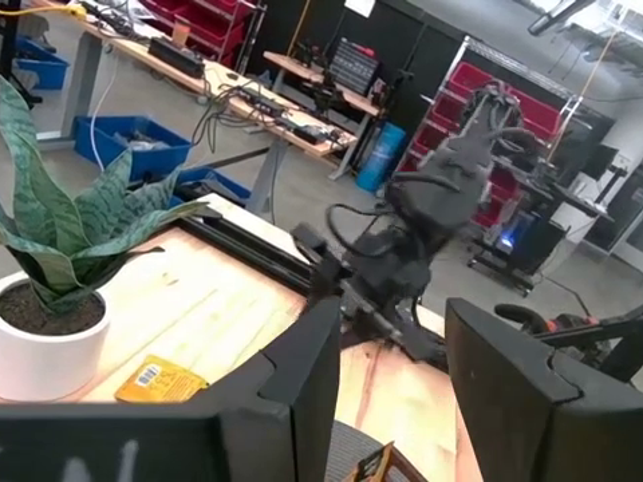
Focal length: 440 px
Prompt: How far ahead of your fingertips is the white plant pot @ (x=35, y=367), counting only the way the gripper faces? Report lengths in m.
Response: 0.203 meters.

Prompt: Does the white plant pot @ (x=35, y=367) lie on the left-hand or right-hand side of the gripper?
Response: Left.

